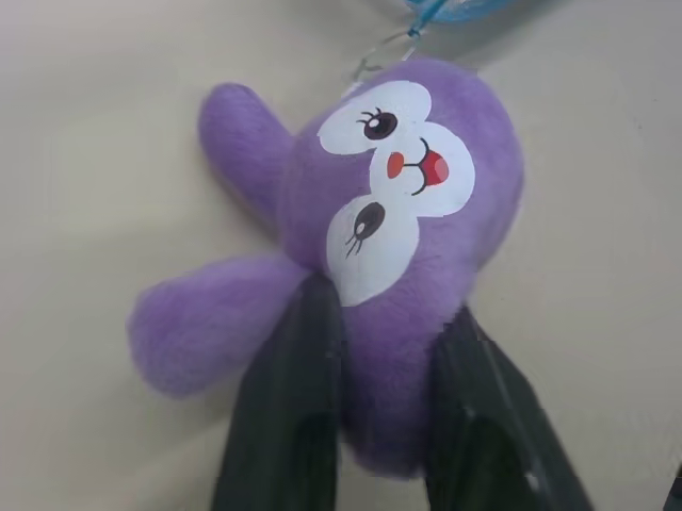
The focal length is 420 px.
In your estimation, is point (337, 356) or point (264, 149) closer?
point (337, 356)

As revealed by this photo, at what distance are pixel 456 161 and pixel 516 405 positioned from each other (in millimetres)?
48

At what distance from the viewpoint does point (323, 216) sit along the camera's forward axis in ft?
0.31

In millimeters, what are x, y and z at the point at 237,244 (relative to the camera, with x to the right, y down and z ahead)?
(-30, -4, 123)

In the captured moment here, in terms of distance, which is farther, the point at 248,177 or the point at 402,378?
the point at 248,177

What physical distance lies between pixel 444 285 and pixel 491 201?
0.02 metres

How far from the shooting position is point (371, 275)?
82mm

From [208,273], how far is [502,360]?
72 mm

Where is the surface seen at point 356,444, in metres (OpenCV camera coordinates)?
(0.003, 0.034, 0.075)

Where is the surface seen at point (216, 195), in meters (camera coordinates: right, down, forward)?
(-0.038, -0.019, 0.129)

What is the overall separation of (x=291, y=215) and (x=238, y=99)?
4.7 centimetres

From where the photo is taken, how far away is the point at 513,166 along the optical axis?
89 mm

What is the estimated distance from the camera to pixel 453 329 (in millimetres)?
70

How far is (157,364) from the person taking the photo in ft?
0.30

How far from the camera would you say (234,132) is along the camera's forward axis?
0.12 meters

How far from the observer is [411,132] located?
9.0 cm

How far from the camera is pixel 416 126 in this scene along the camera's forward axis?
0.296ft

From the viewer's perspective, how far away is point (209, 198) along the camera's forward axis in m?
0.13
